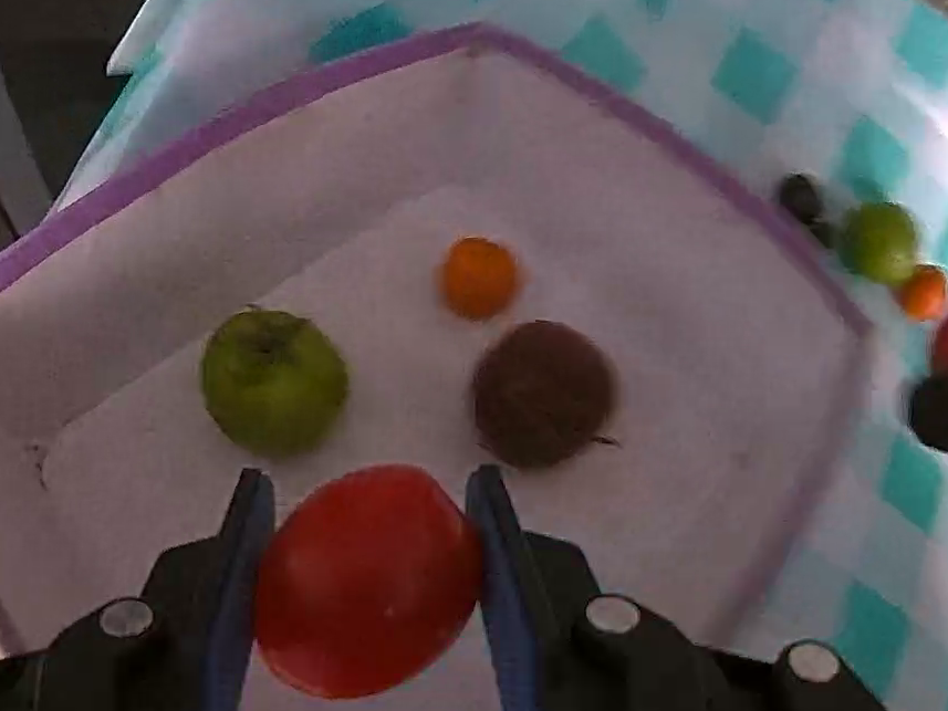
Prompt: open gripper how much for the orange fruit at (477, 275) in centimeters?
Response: about 4.1 cm

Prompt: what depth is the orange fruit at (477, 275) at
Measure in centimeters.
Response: about 34.2 cm

